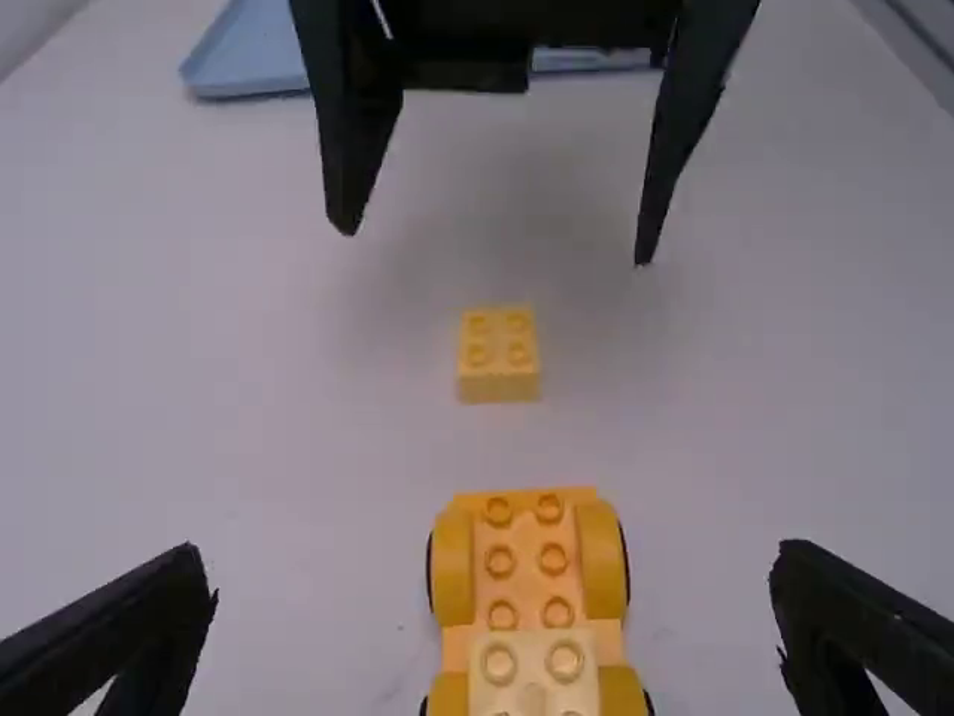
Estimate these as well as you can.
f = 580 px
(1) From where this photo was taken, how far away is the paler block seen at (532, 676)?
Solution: 142 millimetres
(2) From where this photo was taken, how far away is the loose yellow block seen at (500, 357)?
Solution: 228 millimetres
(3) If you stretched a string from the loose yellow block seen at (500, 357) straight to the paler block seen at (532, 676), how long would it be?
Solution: 117 millimetres
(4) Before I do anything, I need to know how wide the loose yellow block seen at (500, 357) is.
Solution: 32 millimetres
